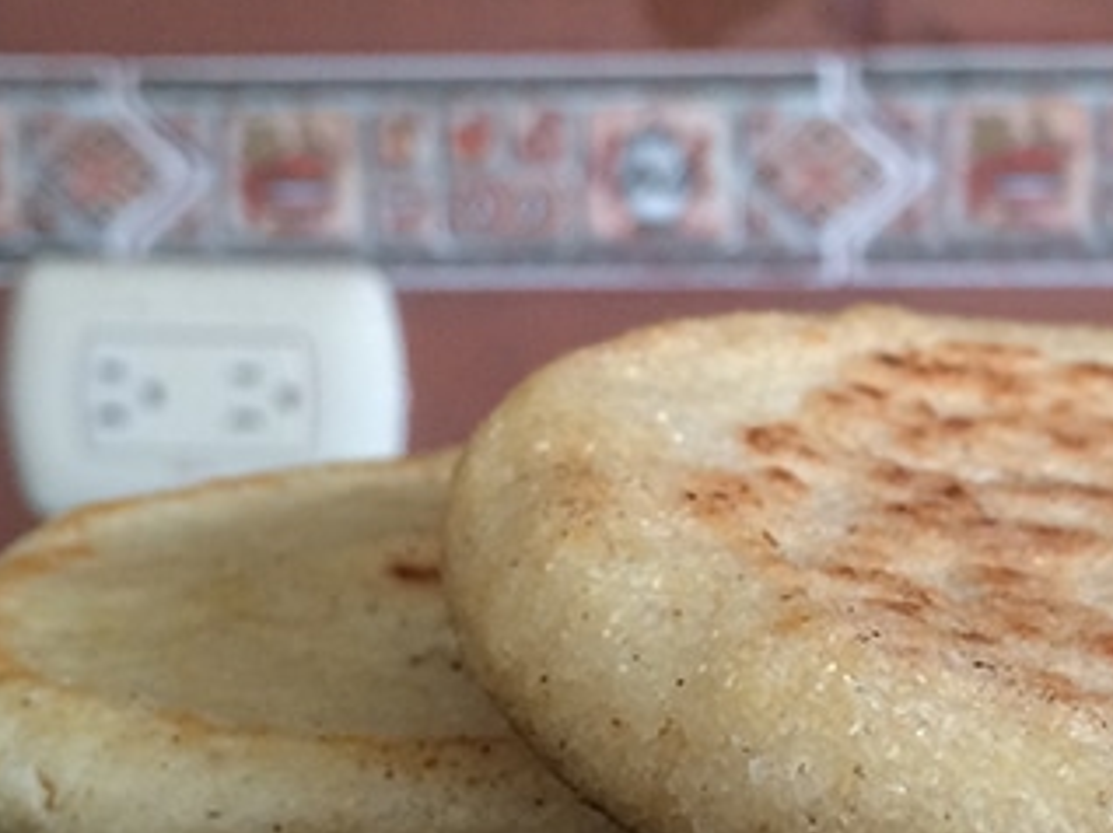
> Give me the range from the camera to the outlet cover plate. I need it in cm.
106.5
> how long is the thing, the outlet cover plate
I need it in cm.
11.6
